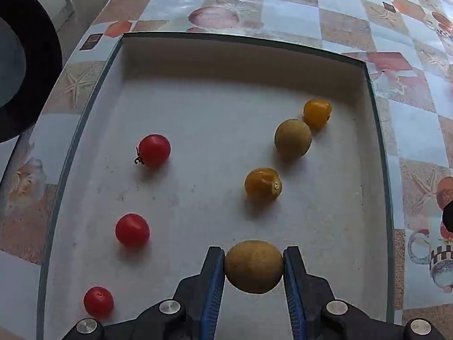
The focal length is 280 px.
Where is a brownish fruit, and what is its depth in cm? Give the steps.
Position in the image: (262, 185)
Endpoints: (244, 184), (281, 184)
Apparent size = 281 - 244 = 37 px
Physical size ≈ 2.3 cm
Distance from the camera = focal length · physical size / apparent size = 280 · 2.3 / 37 = 17.4 cm
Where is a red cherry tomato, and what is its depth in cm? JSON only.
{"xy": [155, 149], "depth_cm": 17.2}
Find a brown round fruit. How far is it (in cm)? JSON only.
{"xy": [252, 264], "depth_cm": 10.6}
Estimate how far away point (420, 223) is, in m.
0.198
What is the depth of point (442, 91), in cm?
26.0
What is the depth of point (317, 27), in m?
0.265
